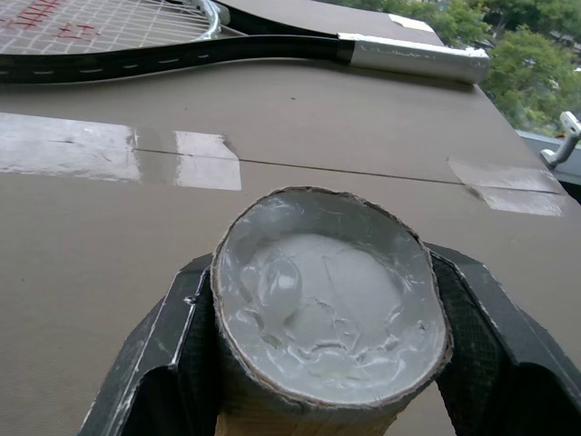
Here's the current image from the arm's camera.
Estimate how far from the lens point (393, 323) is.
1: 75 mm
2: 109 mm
1: 75 mm
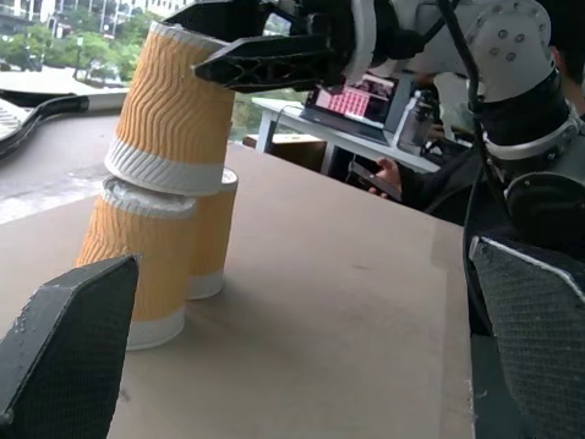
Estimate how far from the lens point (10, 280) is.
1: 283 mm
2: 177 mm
1: 283 mm
